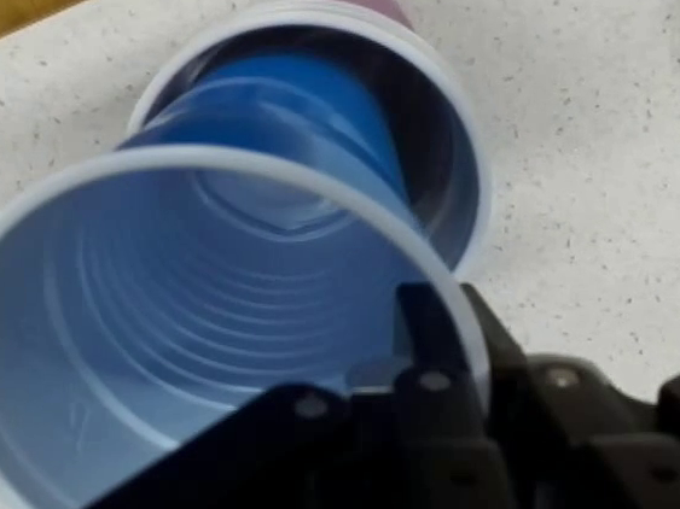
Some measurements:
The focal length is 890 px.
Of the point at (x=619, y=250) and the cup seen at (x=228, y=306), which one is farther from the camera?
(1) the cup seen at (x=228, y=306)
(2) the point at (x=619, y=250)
2
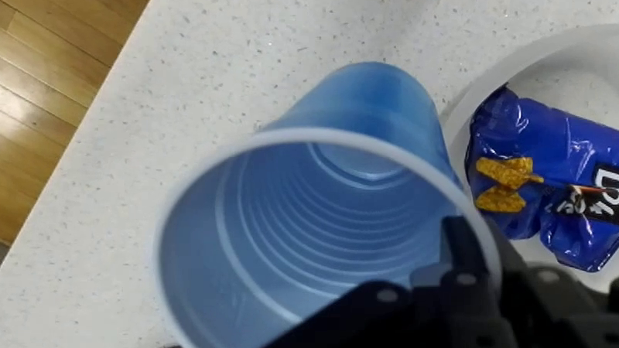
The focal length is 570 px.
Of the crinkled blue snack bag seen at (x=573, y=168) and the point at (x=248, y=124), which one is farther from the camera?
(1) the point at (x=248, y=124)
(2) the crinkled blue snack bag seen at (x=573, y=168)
1
